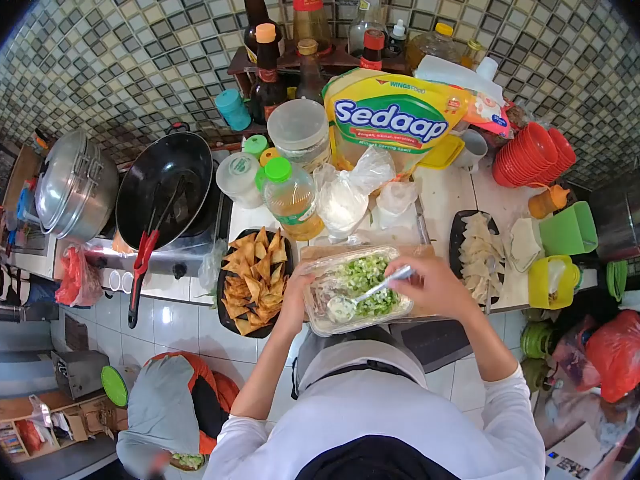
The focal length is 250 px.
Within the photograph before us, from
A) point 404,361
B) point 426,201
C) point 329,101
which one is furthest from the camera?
point 426,201

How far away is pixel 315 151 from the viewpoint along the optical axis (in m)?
0.36

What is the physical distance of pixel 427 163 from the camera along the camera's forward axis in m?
0.52

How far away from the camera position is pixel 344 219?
0.43m

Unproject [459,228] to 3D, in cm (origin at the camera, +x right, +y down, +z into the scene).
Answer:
(30.8, -2.8, 48.3)

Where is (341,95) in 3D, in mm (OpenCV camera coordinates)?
(29, -199, 297)

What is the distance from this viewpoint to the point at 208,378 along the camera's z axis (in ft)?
3.37

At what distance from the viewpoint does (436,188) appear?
1.700ft

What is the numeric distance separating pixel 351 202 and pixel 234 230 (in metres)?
0.28

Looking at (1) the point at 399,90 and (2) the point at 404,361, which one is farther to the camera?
(2) the point at 404,361

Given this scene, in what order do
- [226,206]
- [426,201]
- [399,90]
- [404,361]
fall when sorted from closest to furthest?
[399,90], [404,361], [426,201], [226,206]

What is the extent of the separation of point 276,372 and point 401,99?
0.45 metres

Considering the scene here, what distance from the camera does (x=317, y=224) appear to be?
1.539 feet

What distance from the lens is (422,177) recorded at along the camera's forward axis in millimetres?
528

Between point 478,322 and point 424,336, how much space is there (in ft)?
3.83

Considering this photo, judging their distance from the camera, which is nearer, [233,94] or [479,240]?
[233,94]

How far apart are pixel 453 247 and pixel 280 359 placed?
1.357ft

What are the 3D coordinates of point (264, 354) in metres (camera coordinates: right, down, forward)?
(-0.086, 0.174, 0.341)

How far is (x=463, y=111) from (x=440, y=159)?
220mm

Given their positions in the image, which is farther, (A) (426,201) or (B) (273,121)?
(A) (426,201)

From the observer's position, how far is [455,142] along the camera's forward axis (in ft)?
1.38

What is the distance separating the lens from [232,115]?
0.41m

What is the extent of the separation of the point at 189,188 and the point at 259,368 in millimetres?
528
